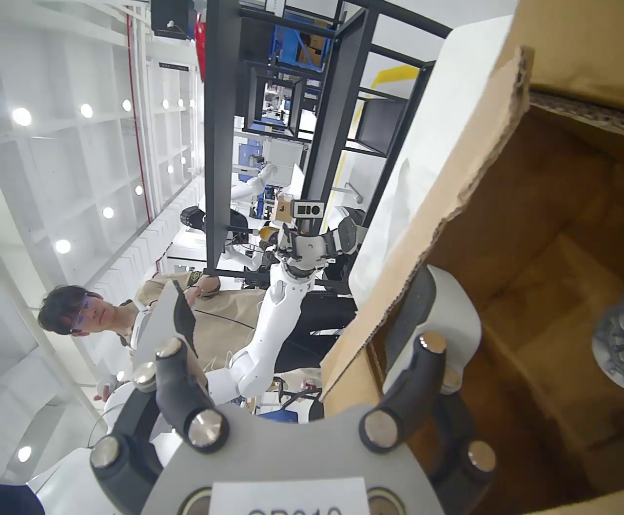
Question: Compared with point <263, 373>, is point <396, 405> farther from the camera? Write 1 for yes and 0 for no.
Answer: 0

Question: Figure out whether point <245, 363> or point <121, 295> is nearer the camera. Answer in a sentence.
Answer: Depth-wise, of point <121, 295> and point <245, 363>, the nearer is point <245, 363>.

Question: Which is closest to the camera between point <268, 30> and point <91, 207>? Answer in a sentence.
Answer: For point <268, 30> versus point <91, 207>, closer to the camera is point <268, 30>.

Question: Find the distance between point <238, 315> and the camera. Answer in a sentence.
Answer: The distance from the camera to point <238, 315> is 95.1 centimeters.

